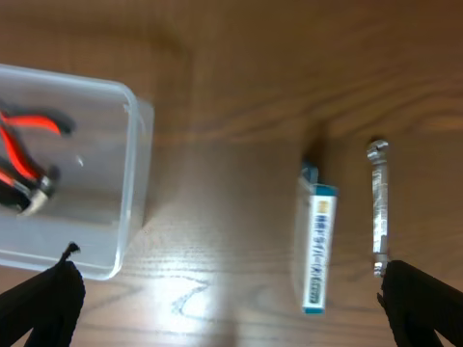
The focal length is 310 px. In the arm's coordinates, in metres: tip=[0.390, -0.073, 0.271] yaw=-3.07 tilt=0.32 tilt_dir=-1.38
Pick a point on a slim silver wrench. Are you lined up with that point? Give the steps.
Slim silver wrench: at (377, 149)
Going straight down, the gripper lands at: (240, 176)
Error right in the picture ≈ 0.158 m
Error up in the picture ≈ 0.033 m
Picture right, in the arm's axes = (cos(yaw), sin(yaw)) = (cos(-3.07), sin(-3.07)) = (-0.997, -0.072)
Picture up, in the arm's axes = (-sin(yaw), cos(yaw)) = (0.072, -0.997)
Move = error right × picture right + error up × picture up = 0.158 × (-0.997, -0.072) + 0.033 × (0.072, -0.997) = (-0.155, -0.044) m
Target = tip + move = (0.390, -0.073) + (-0.155, -0.044) = (0.235, -0.117) m
Length of the move = √((-0.155)² + (-0.044)²) = 0.161 m
Lined up (within 0.02 m)? 0.161 ≥ 0.02, so no
